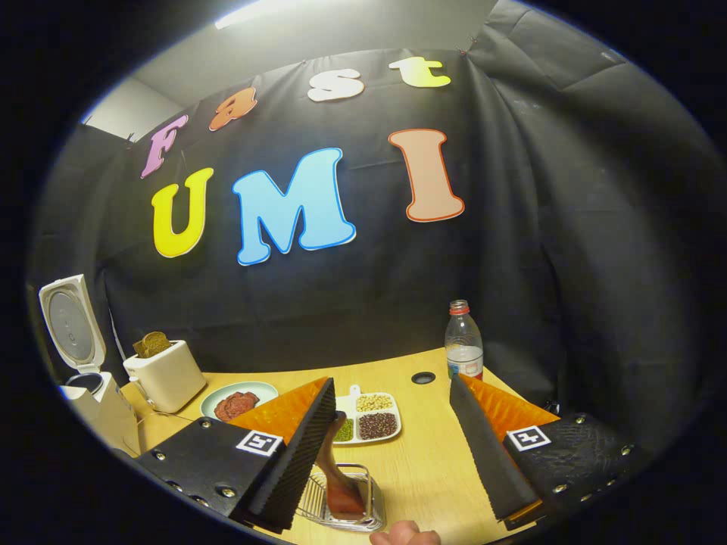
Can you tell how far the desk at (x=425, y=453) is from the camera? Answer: 9.9 inches
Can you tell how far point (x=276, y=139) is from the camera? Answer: 23.5 inches
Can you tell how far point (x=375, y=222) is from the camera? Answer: 22.7 inches
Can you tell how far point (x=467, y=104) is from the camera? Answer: 21.1 inches
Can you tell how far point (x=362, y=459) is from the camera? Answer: 10.3 inches
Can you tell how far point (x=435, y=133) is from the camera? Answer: 21.3 inches
